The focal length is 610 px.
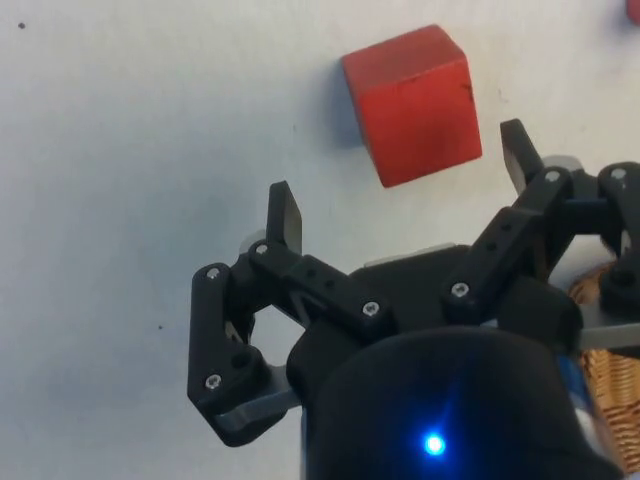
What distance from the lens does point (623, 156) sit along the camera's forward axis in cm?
35.1

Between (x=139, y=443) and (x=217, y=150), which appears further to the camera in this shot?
(x=139, y=443)

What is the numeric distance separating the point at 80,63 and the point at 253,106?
3.23 inches

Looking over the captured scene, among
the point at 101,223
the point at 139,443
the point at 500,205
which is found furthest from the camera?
the point at 139,443

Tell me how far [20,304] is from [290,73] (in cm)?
20.8

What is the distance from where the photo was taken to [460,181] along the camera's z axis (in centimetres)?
34.7

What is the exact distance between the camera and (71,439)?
42.9cm

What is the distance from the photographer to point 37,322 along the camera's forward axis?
14.47 inches

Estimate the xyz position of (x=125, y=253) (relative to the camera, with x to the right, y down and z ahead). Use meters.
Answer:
(-0.112, 0.002, 0.347)

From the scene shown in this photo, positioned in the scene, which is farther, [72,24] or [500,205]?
[500,205]

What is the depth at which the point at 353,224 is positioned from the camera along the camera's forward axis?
0.354m

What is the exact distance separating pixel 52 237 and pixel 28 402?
135 millimetres

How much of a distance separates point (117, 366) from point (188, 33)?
0.220 metres

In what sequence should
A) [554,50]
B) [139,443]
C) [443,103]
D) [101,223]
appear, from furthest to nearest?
[139,443] > [101,223] > [554,50] > [443,103]

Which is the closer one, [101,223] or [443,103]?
[443,103]

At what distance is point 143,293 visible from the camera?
1.197ft

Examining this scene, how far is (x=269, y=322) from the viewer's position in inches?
15.33

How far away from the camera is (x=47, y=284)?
1.158ft

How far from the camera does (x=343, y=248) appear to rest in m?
0.363

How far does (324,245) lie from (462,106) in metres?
0.127

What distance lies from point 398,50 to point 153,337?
0.229 m

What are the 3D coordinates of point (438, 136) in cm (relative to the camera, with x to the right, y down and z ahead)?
(5.2, -5.1, 27.2)

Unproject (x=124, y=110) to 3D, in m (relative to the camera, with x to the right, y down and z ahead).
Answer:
(-0.097, -0.069, 0.300)
